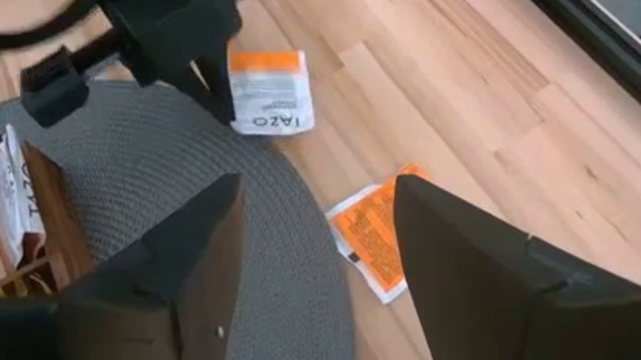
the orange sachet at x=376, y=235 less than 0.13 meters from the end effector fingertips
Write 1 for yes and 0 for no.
0

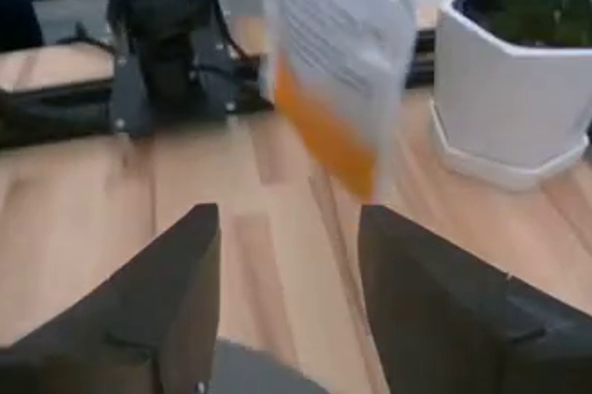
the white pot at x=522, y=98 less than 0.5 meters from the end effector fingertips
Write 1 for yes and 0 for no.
1

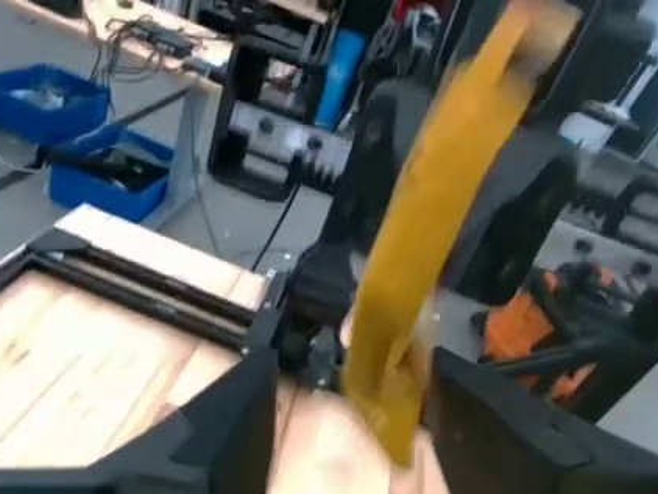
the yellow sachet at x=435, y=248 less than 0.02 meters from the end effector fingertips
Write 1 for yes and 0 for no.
0

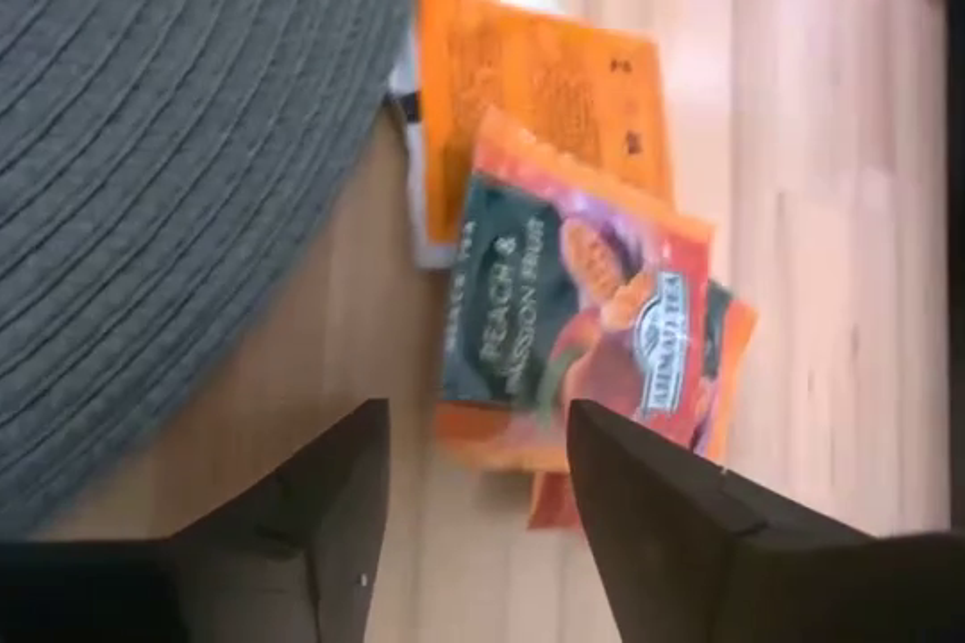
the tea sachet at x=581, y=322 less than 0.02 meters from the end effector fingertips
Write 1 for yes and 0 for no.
0

